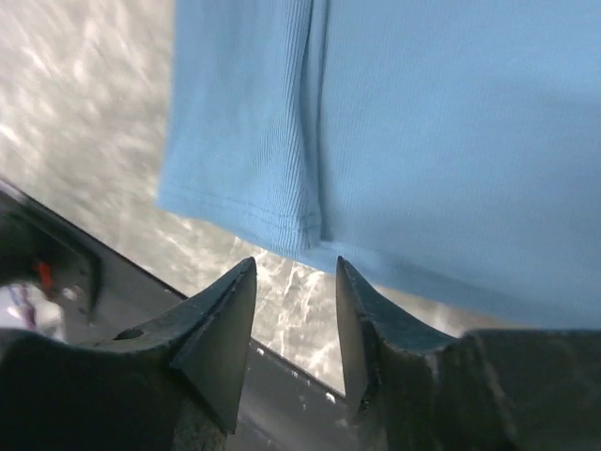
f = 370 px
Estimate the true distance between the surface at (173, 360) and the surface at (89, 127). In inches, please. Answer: Around 10.4 in
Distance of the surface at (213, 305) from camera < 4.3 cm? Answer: No
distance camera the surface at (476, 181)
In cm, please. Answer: Around 15.4 cm
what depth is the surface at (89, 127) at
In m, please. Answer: Around 0.269 m
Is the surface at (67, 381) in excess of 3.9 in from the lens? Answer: No
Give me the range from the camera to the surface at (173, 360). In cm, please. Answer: Around 6.3 cm
